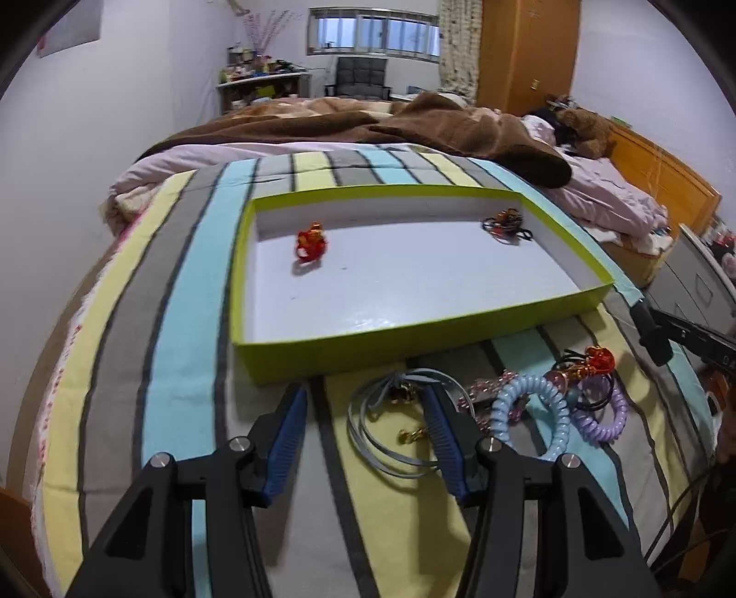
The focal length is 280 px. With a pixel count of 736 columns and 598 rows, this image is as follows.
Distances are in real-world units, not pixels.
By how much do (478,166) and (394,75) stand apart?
2394 mm

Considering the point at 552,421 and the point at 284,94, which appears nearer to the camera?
the point at 552,421

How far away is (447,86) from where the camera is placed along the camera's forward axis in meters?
1.795

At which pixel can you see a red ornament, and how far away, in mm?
(311, 243), 193 mm

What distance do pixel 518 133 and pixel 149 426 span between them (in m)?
0.802

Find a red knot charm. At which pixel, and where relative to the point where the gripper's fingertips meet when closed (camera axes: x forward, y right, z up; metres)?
(597, 361), offset (0.000, 0.147, 0.007)

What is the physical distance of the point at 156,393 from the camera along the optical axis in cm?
12.1

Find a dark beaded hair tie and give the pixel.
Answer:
(505, 224)

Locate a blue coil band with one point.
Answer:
(533,414)

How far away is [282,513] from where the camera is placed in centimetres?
9.4

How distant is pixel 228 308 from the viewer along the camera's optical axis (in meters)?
0.166

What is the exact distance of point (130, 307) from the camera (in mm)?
159

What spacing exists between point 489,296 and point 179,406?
0.207 metres

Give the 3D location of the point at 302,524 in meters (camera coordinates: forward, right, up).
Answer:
(0.092, -0.025, -0.086)

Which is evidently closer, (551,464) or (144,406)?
(551,464)

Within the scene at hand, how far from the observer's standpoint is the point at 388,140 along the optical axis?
0.583 meters

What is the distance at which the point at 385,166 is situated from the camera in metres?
0.349

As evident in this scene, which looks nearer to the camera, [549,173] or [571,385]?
[571,385]

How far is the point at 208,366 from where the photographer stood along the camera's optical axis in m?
0.138

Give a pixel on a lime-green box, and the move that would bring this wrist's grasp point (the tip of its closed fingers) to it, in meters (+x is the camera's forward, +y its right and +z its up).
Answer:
[322,353], offset (-0.005, -0.018, 0.018)

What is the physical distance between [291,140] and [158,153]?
1.137 ft

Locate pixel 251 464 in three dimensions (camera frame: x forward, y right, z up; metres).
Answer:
(0.070, -0.033, -0.043)

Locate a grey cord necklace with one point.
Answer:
(387, 437)
